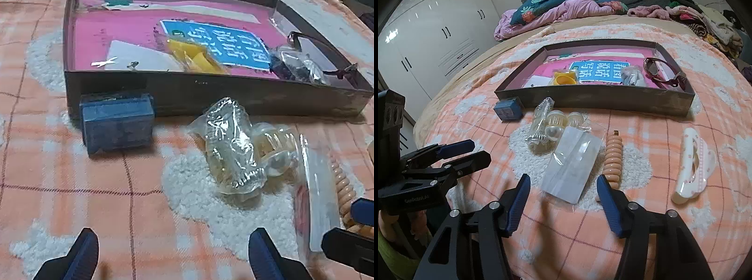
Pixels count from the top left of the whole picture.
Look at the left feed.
Question: I'd like to know the width of the small blue box seen at (119, 126). Report lengths in mm.
Answer: 43 millimetres

